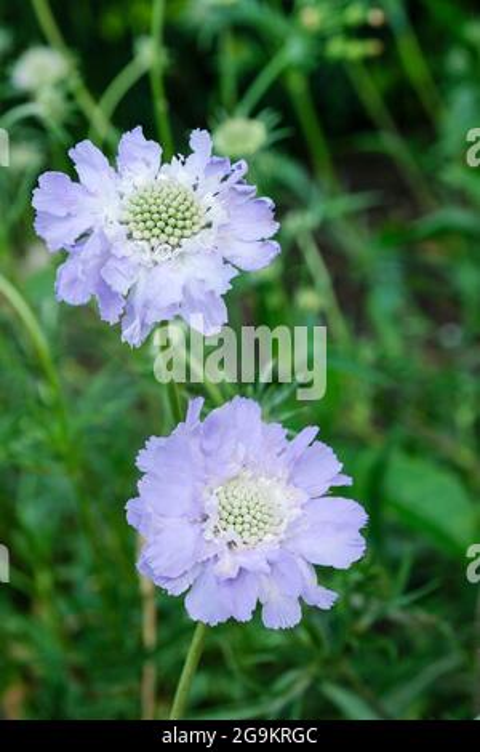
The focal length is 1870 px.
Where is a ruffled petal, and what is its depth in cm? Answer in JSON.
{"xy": [328, 533], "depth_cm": 44.7}
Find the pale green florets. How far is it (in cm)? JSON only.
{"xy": [164, 215], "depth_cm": 46.2}
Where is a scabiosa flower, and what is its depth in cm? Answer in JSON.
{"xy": [152, 231], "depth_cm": 46.0}
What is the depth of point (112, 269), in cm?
45.0
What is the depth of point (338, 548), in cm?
44.3
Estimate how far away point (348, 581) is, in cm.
55.0
